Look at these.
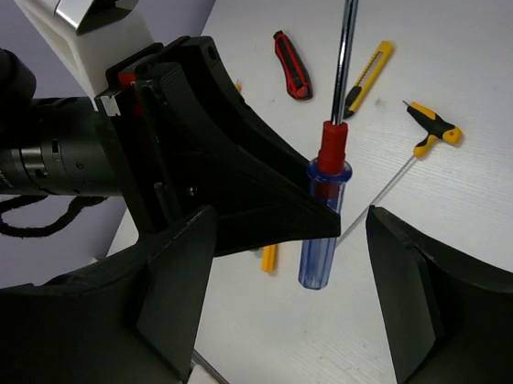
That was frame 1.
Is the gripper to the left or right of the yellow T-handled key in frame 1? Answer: left
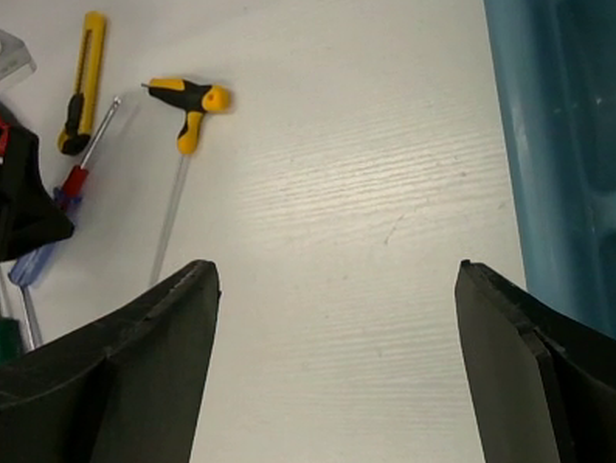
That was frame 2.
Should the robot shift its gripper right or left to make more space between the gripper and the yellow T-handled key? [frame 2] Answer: right
